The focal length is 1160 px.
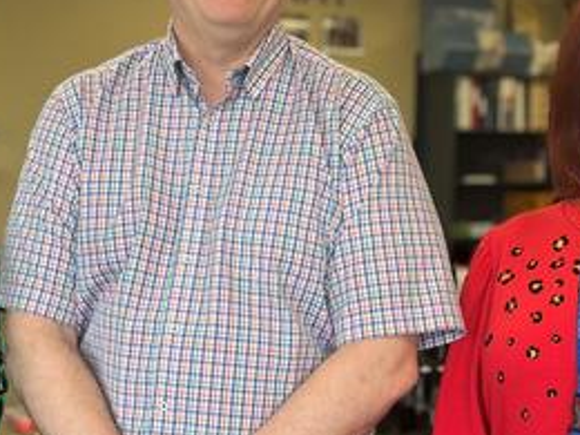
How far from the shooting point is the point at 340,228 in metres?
1.53

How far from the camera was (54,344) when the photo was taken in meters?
1.54

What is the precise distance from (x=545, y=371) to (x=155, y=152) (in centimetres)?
60

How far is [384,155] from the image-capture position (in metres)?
1.55

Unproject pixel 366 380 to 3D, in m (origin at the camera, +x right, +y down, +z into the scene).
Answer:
(0.10, 0.21, 1.49)

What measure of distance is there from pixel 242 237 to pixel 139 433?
29 cm

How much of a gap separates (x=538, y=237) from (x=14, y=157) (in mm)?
5442

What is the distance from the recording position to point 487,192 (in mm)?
8492

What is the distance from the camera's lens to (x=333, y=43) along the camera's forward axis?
311 inches

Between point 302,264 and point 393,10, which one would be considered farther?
point 393,10

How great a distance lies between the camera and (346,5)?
7930mm

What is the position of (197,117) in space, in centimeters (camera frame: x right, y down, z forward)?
(-13, -14, 160)

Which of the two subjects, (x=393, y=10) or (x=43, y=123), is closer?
(x=43, y=123)

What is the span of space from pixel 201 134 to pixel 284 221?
18 centimetres

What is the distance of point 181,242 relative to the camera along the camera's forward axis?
1.53m

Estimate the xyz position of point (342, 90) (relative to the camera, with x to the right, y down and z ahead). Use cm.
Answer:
(7, -17, 159)

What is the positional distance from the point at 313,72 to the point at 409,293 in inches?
13.4

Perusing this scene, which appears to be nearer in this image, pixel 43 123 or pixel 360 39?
pixel 43 123

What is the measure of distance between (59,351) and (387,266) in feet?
1.48

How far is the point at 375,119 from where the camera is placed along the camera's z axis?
1563mm

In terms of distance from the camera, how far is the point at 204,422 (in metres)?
1.48
